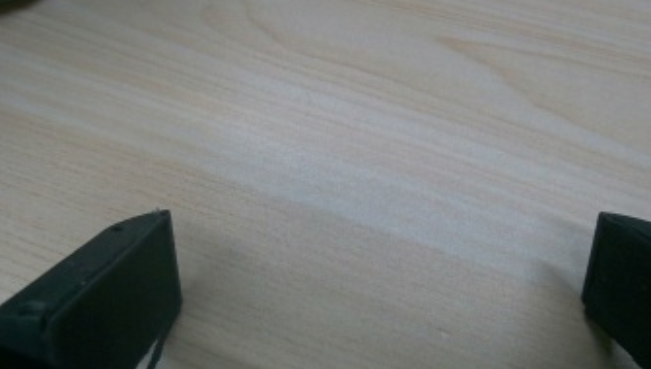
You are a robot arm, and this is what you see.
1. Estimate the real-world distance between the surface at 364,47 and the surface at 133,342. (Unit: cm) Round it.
11 cm
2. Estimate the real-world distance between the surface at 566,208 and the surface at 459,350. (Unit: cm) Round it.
5 cm
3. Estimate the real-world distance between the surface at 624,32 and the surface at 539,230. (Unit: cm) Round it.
8 cm
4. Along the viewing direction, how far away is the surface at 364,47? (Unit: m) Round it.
0.14 m
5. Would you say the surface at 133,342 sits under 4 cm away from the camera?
no
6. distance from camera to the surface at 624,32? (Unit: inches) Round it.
5 in
